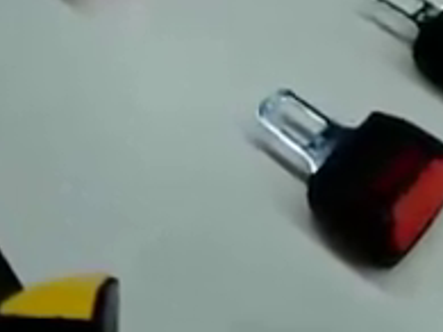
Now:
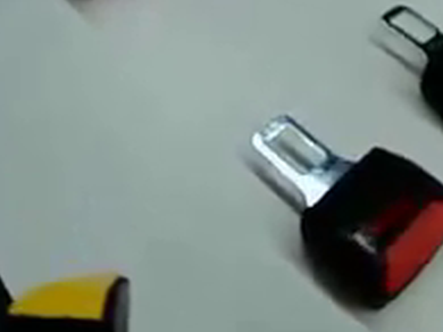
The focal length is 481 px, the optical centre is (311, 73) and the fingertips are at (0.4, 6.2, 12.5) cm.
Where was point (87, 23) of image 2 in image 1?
[79, 17]
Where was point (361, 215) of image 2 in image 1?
[365, 177]
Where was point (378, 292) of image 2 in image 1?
[387, 250]
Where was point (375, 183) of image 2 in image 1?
[377, 145]
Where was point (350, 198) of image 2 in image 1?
[353, 162]
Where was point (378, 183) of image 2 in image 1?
[379, 145]
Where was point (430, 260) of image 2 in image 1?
[436, 217]
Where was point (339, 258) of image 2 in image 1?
[346, 220]
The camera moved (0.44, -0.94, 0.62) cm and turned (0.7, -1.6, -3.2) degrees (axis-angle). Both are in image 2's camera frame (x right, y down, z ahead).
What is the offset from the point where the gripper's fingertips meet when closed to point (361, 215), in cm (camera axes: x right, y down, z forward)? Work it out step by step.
In image 1: (365, 177)
Lens distortion: too large to triangulate
Depth ~ 16.6 cm
Right of the camera ~ 1.8 cm
Down from the camera ~ 5.1 cm
From the fingertips = (right, down, depth) - fingertips = (1.8, 5.1, 16.6) - (0.4, 6.2, 12.5) = (1.4, -1.1, 4.1) cm
Between the fingers? no
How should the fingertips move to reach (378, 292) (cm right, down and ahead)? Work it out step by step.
In image 1: (387, 250)
Lens distortion: too large to triangulate
Depth ~ 15.9 cm
Right of the camera ~ 2.4 cm
Down from the camera ~ 7.9 cm
From the fingertips = (right, down, depth) - fingertips = (2.4, 7.9, 15.9) - (0.4, 6.2, 12.5) = (2.0, 1.7, 3.4) cm
Between the fingers? no
